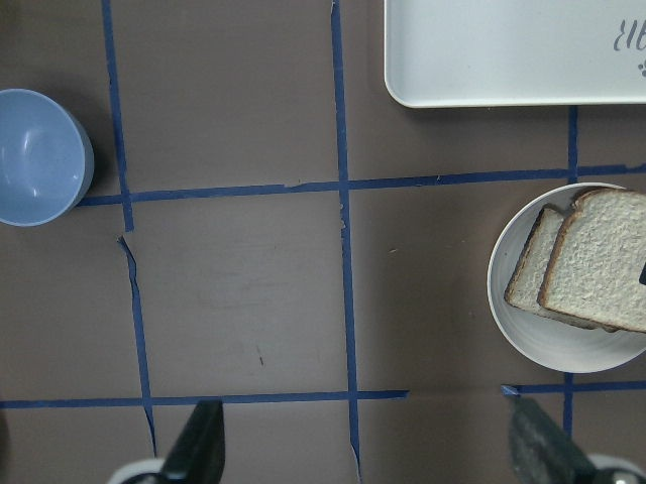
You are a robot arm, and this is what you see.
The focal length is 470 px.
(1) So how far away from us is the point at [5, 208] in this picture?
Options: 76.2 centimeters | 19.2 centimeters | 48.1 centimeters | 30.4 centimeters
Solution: 48.1 centimeters
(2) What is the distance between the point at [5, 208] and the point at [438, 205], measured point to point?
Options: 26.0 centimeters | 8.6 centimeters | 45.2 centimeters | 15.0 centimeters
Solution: 45.2 centimeters
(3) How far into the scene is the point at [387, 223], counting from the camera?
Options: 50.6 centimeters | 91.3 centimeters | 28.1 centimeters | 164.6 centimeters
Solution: 50.6 centimeters
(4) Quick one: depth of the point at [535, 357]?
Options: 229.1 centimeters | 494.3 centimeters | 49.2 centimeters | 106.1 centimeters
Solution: 49.2 centimeters
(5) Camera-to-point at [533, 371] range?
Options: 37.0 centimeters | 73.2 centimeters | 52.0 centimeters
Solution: 52.0 centimeters
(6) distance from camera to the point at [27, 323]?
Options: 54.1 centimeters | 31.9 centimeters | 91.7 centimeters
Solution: 54.1 centimeters
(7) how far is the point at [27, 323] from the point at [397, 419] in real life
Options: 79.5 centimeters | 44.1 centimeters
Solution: 44.1 centimeters
